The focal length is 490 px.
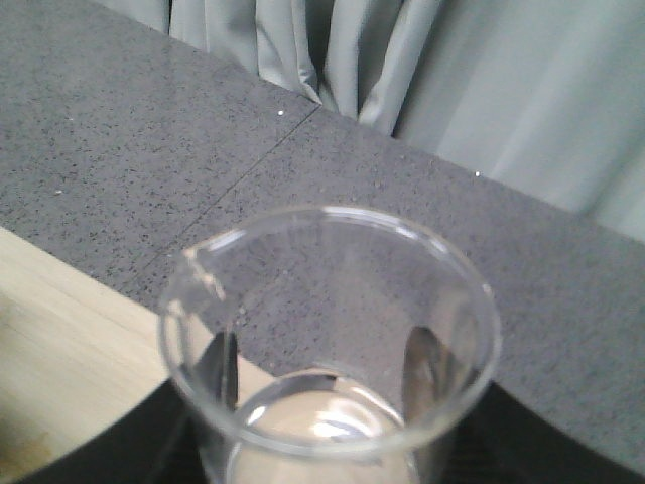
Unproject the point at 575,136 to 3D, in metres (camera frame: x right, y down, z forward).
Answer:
(0.230, -0.087, 0.459)

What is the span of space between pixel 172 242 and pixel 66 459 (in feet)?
0.979

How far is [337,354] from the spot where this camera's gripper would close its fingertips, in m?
0.012

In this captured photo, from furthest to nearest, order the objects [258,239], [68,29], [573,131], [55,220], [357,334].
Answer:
[68,29]
[573,131]
[55,220]
[357,334]
[258,239]

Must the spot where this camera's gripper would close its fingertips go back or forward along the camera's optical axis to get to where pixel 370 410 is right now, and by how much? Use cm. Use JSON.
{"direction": "back", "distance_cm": 3.6}

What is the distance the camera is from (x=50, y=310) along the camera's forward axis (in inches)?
10.92

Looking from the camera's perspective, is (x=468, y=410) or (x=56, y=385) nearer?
(x=468, y=410)

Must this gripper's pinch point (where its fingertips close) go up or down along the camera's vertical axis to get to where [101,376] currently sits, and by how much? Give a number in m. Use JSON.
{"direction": "down", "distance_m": 0.043}

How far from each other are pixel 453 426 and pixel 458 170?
459 millimetres

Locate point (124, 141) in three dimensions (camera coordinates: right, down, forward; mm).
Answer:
(-172, -77, 424)

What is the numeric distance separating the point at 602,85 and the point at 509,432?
438 mm

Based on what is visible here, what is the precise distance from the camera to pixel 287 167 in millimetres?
450

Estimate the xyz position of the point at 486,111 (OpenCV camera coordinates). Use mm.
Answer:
(162, -122, 503)

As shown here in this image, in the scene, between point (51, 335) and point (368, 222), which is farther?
point (51, 335)

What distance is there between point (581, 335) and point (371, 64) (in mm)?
314

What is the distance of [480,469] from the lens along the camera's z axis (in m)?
0.063

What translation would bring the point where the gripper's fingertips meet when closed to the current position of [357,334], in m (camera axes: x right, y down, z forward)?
(0.007, -0.008, -0.001)

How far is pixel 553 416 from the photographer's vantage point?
0.320 m

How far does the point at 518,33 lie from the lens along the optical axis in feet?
1.491

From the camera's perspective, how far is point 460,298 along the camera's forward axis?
115 mm

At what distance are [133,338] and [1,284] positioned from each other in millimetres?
82

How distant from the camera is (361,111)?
0.534 metres

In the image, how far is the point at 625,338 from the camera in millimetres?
386

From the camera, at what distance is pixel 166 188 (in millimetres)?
395

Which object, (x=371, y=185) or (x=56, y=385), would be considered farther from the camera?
(x=371, y=185)

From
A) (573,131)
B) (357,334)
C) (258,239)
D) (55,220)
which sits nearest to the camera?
(258,239)

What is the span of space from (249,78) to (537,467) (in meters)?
0.539
